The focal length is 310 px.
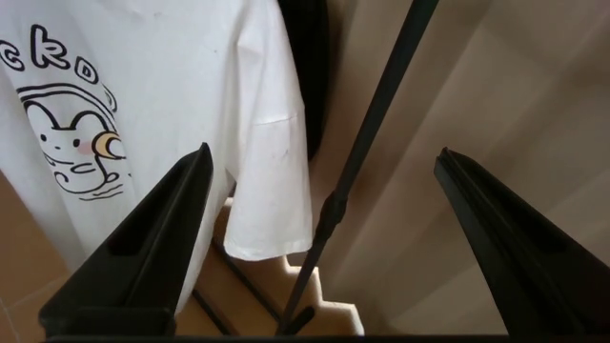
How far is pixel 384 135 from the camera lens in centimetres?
64.0

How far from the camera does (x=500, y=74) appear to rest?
430 millimetres

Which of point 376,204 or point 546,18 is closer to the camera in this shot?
point 546,18

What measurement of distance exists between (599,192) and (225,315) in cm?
99.6

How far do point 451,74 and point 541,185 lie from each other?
0.232 m

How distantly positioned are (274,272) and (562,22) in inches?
41.22

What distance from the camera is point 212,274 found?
3.541 feet

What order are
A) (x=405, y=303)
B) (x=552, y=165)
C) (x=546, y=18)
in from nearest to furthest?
(x=546, y=18) < (x=552, y=165) < (x=405, y=303)

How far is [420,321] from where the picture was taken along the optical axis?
93.8cm

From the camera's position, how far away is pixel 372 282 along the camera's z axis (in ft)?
3.241

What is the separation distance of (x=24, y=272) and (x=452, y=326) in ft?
4.508

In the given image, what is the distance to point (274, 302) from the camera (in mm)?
1065

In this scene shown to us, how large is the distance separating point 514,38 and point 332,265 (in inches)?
34.39

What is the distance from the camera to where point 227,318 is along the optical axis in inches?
39.45

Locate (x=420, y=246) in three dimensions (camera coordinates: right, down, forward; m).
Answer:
(0.291, 0.178, 0.760)

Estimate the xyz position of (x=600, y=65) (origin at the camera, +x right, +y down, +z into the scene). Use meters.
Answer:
(0.356, -0.132, 0.360)

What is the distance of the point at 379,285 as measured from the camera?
3.181 feet

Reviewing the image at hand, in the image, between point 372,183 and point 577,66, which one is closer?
point 577,66

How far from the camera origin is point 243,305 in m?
1.036

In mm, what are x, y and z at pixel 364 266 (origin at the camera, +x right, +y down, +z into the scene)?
(192, 290, 968)

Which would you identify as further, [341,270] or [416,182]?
[341,270]

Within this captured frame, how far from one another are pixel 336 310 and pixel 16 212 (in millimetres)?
1270

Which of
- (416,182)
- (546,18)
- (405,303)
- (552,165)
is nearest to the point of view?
(546,18)
